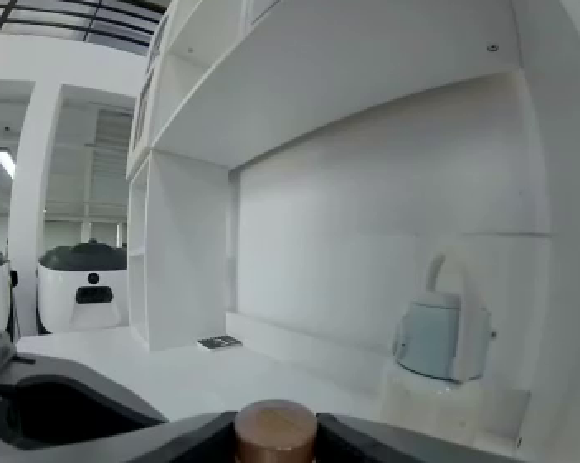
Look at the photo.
Which is the more distant of the spot at (83, 105) and the spot at (149, 283)?
the spot at (83, 105)
Report the depth value at the spot at (157, 300). In centimetres, please.
~55.1 cm
distance from camera to the spot at (423, 121)? In centimetres, please.
~38.5 cm
Depth-wise, which is further back, the spot at (306, 121) or the spot at (187, 265)?
the spot at (187, 265)
Length of the straight line joining the spot at (157, 300) and the spot at (149, 283)? In centimetres, please.
~4.6 cm
Depth reading at the spot at (318, 156)? In centimetres, please.
~54.3 cm
Distance of the spot at (318, 156) relative to the spot at (187, 265)? In centimetres, please.
~41.2 cm
